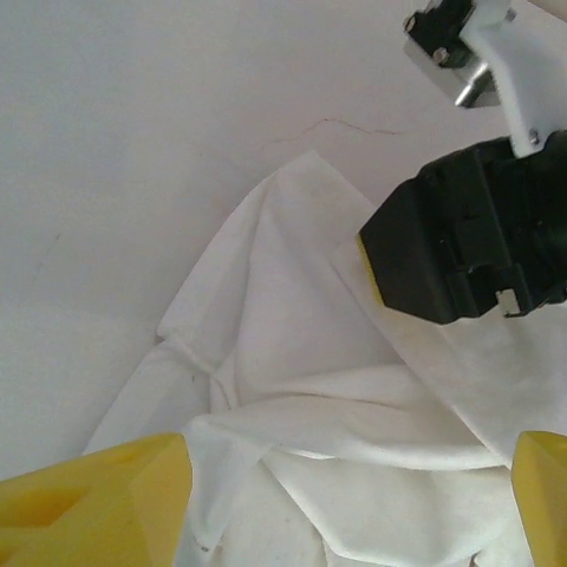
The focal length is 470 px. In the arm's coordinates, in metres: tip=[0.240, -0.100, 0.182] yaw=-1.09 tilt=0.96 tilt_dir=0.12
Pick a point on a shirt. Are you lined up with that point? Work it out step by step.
Shirt: pixel (321, 414)
Spot straight below the gripper: (225, 474)
Error right in the picture ≈ 0.039 m
Error up in the picture ≈ 0.026 m
Picture right, in the arm's axes = (cos(yaw), sin(yaw)) = (cos(-1.09), sin(-1.09)) = (0.462, -0.887)
Picture up, in the arm's axes = (-sin(yaw), cos(yaw)) = (0.887, 0.462)
Move = error right × picture right + error up × picture up = 0.039 × (0.462, -0.887) + 0.026 × (0.887, 0.462) = (0.041, -0.023) m
New position = tip + move = (0.240, -0.100) + (0.041, -0.023) = (0.281, -0.123) m
Length of the move = √(0.041² + (-0.023)²) = 0.047 m
Lined up (within 0.02 m)? 0.047 ≥ 0.02, so no
